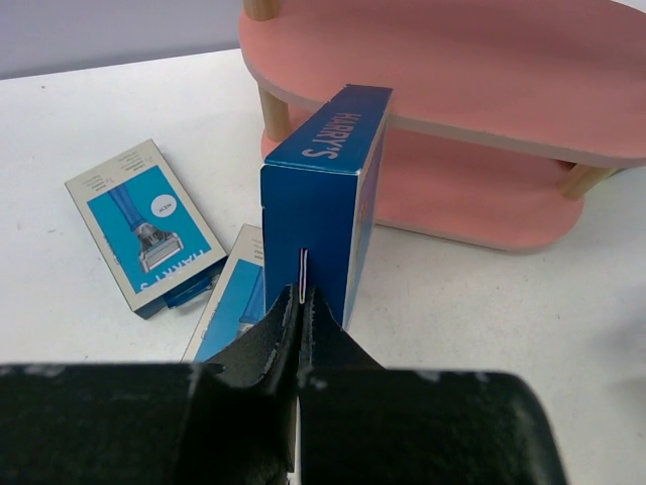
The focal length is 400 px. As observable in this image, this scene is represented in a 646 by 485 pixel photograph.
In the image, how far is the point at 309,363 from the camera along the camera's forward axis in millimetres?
78

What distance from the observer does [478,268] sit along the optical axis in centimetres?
46.2

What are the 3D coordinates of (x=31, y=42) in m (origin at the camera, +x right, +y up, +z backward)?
(-0.393, 0.277, -0.533)

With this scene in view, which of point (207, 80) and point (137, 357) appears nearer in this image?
point (137, 357)

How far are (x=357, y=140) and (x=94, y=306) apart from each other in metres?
0.398

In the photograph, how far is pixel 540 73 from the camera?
0.322m

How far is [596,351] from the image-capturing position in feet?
1.402

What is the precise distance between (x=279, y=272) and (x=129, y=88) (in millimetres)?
534

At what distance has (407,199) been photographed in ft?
1.521

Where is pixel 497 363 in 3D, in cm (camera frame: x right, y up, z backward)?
(18.8, -12.4, -42.1)

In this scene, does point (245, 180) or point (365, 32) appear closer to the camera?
point (365, 32)

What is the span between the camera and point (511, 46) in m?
0.333

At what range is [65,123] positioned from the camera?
0.535m

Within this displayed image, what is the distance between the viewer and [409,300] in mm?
446

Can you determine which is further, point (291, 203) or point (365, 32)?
point (365, 32)

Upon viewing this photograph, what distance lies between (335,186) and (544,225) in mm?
409

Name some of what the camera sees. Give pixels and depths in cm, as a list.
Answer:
- blue-and-white pack (141,227): 43.8 cm

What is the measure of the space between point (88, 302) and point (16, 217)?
0.503 feet
